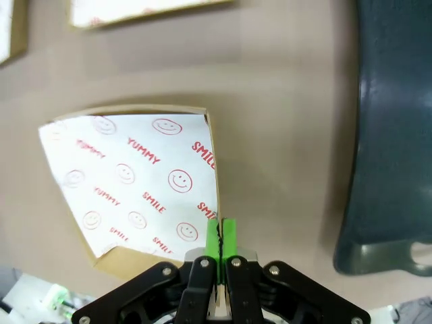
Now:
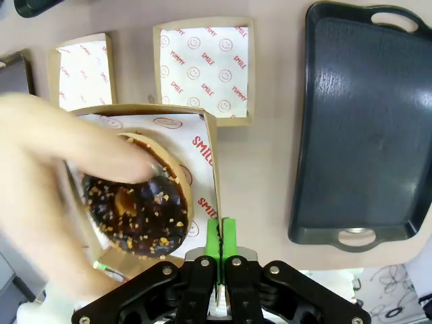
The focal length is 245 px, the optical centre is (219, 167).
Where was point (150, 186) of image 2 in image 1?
moved
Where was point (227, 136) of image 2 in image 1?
[197, 46]
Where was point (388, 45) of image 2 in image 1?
out of view
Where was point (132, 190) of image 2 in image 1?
moved
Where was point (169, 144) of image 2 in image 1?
moved
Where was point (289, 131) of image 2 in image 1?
[328, 30]
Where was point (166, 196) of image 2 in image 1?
moved
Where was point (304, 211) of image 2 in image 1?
[361, 212]
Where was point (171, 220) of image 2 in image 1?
moved
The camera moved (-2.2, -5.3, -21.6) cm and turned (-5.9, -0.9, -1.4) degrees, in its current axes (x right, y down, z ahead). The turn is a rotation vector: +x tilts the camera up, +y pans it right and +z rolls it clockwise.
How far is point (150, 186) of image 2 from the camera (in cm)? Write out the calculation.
In image 1: it moved, so can't triangulate
Depth by eye ≈ 12.9 cm
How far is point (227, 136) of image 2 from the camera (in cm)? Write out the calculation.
In image 1: (197, 46)
Lens distortion: too large to triangulate
Depth by eye ≈ 36.3 cm
